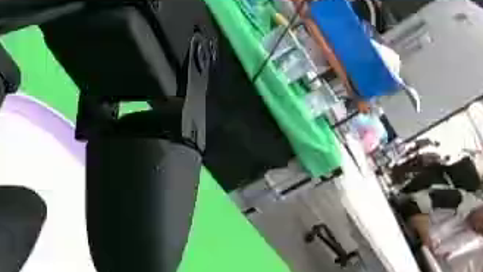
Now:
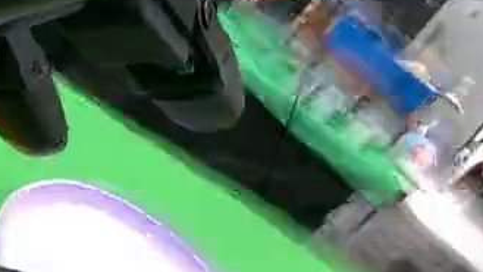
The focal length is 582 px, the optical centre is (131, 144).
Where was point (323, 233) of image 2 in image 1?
[256, 188]
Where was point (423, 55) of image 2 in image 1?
[400, 44]
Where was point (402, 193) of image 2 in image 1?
[340, 168]
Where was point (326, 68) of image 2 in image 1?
[305, 32]
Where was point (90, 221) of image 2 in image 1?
[35, 135]
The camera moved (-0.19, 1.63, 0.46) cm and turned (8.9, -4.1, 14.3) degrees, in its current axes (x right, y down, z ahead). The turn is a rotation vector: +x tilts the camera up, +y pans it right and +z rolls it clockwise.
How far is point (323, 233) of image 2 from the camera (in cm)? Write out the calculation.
Same point in image 1: (256, 188)
Lens distortion: small
Corrected for the turn = (256, 188) rotated by (-8.9, 4.1, -14.3) degrees = (322, 242)
Shift in y = 242 - 233 = 9 px, too small to triangulate
Depth: about 106.3 cm
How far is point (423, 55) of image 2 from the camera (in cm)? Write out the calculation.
Same point in image 1: (400, 44)
Lens distortion: small
Corrected for the turn = (400, 44) rotated by (-8.9, 4.1, -14.3) degrees = (422, 64)
Shift in y = 64 - 55 = 9 px, too small to triangulate
Depth: about 160.6 cm
